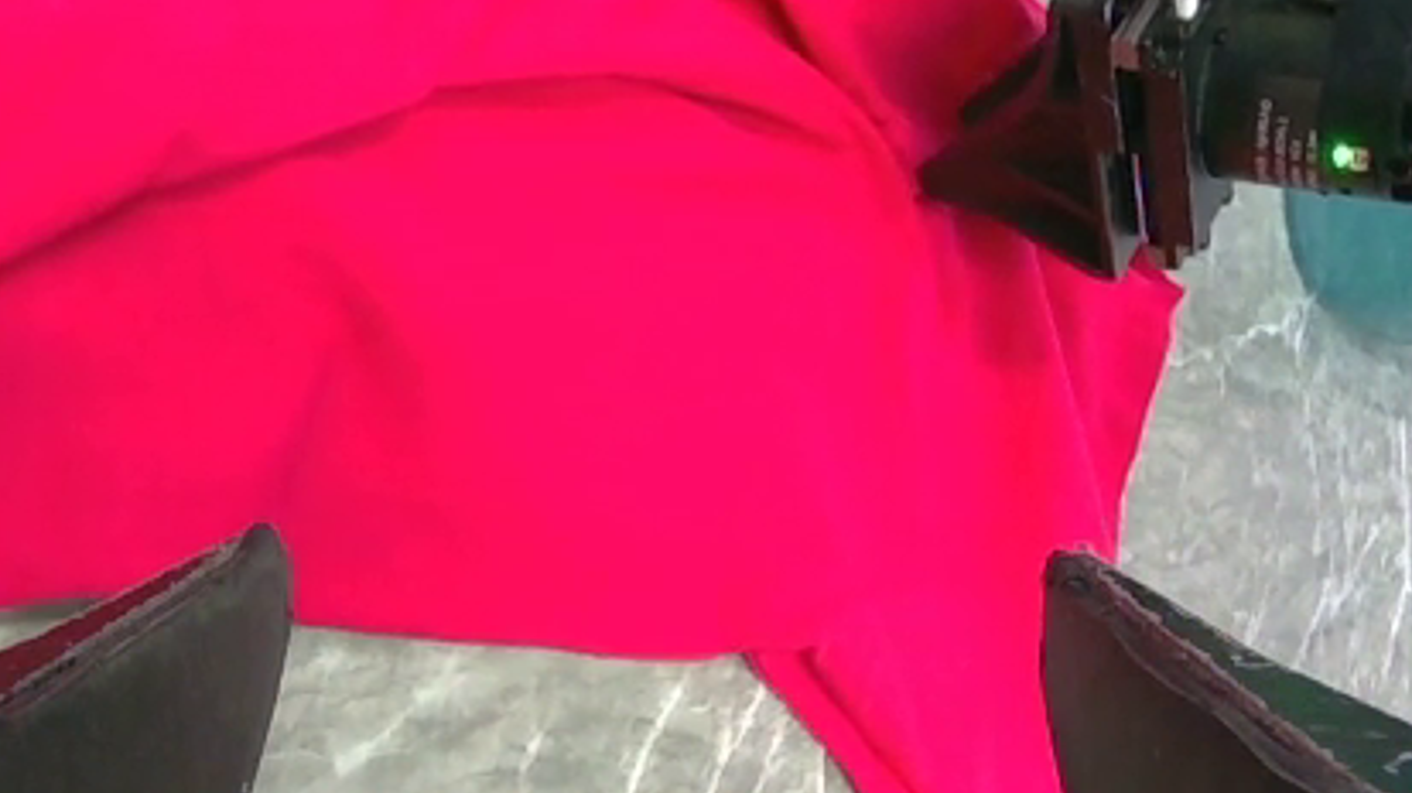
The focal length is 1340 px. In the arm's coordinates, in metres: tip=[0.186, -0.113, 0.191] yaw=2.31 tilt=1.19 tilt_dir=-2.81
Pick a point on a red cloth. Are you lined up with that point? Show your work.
Red cloth: pixel (333, 63)
Where the gripper would land if lowered vertically: (85, 580)
Offset right in the image ~ 0.039 m
Offset up in the image ~ 0.119 m
Image right, in the arm's axes = (cos(yaw), sin(yaw)) = (cos(2.31), sin(2.31)) = (-0.674, 0.739)
Image up, in the arm's axes = (-sin(yaw), cos(yaw)) = (-0.739, -0.674)
Move = offset right * image right + offset up * image up = 0.039 * (-0.674, 0.739) + 0.119 * (-0.739, -0.674) = (-0.114, -0.051) m
Goal = tip + move = (0.186, -0.113) + (-0.114, -0.051) = (0.072, -0.164) m
Distance to move = sqrt((-0.114)**2 + (-0.051)**2) = 0.125 m
Lined up (within 0.02 m)? 0.125 >= 0.02, so no
